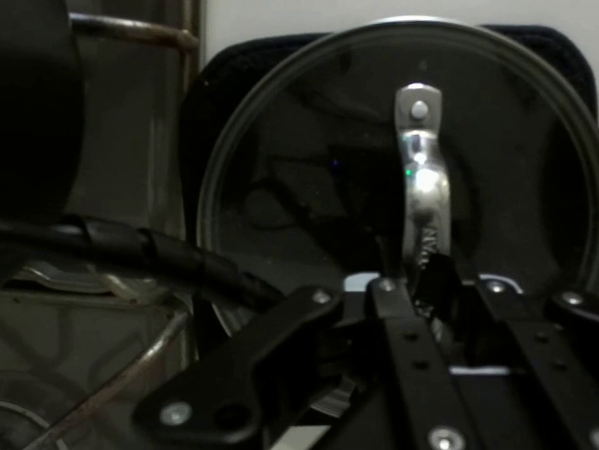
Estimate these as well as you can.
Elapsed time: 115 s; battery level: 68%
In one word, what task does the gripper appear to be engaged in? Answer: Grasping
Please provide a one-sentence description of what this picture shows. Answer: A black mechanical gripper is positioned over a clear glass lid with a metal handle, with part of a stove-like surface and metal grate visible on the left.
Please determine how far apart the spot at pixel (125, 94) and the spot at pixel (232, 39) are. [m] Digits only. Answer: 0.056
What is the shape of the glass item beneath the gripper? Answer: The glass item is round.
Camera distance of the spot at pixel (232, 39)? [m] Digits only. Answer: 0.190
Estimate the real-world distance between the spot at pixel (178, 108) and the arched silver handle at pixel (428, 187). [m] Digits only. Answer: 0.115
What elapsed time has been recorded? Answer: 115 s
